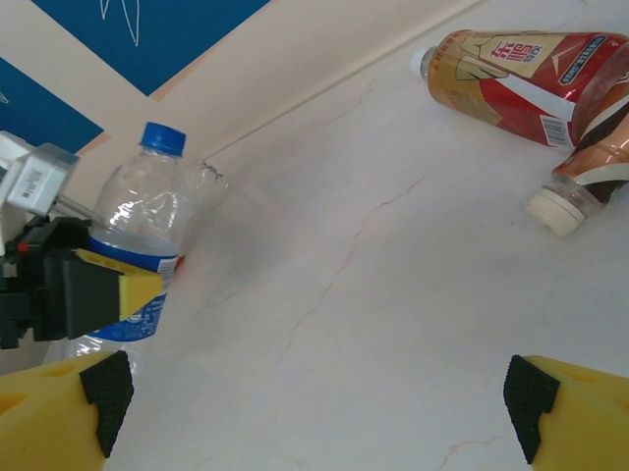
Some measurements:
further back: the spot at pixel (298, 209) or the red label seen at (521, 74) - The spot at pixel (298, 209)
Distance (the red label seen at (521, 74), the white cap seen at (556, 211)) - 103 mm
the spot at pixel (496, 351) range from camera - 250 mm
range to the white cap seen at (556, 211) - 242 mm
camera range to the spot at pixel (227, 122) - 633 mm
